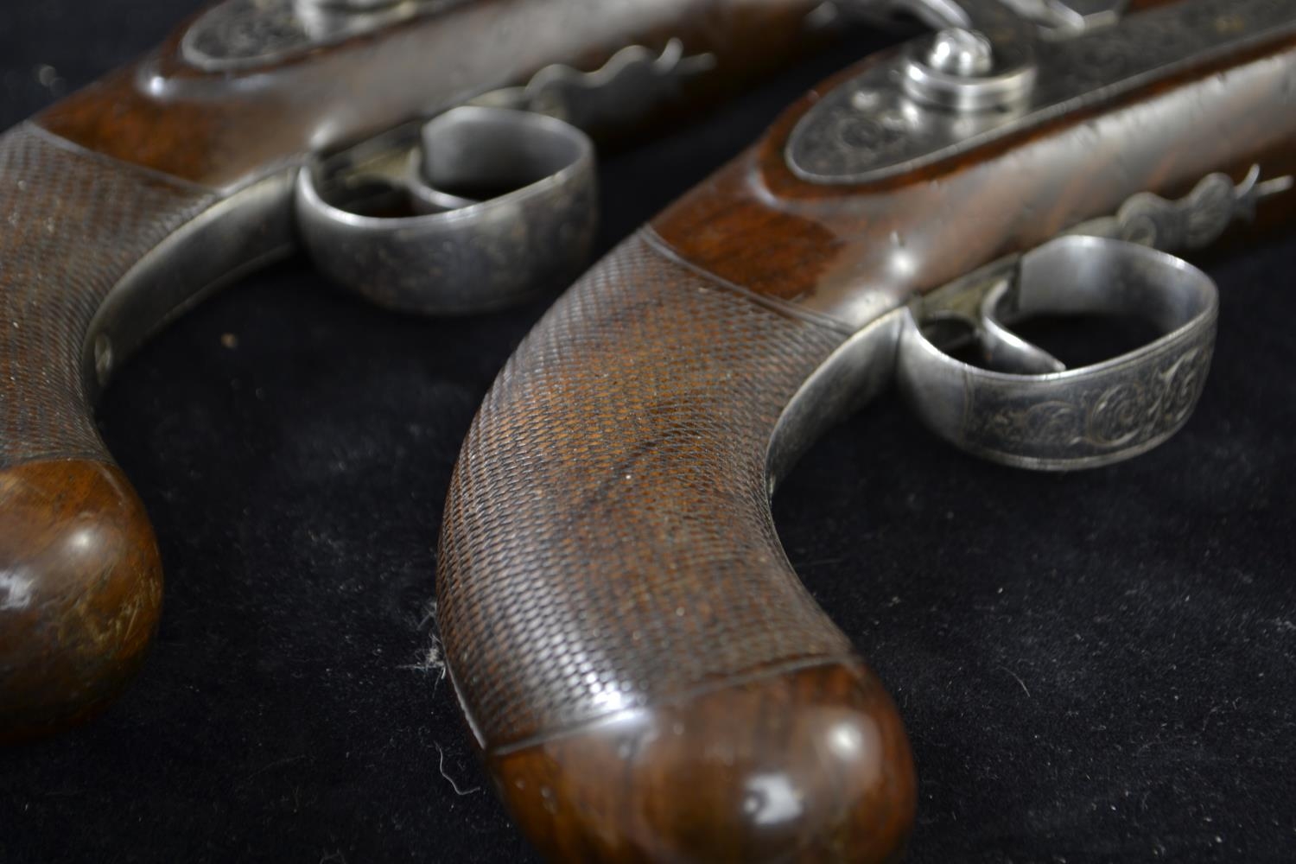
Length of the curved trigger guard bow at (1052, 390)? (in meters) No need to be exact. 0.05 m
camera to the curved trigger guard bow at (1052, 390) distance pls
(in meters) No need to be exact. 0.37 m
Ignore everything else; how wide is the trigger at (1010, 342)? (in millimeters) 7 mm
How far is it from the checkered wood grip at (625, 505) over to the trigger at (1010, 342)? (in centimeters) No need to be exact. 8 cm
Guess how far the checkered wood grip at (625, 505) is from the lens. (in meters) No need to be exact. 0.33 m
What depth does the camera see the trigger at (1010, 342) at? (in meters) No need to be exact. 0.38 m
